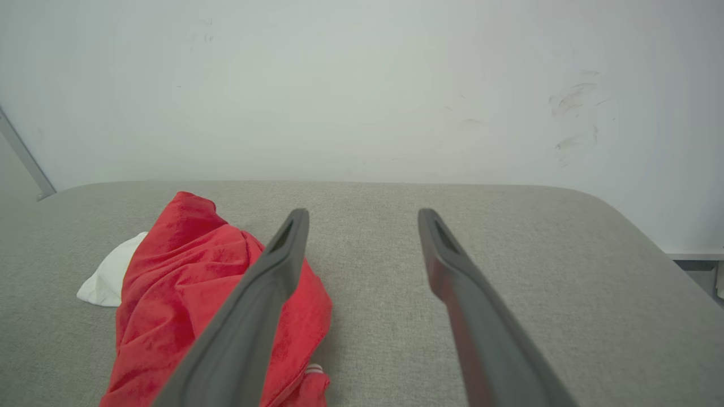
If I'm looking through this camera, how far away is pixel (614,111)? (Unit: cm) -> 54.0 cm
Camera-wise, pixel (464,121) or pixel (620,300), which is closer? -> pixel (620,300)
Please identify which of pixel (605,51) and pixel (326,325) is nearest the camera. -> pixel (326,325)
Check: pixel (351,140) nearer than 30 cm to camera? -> no
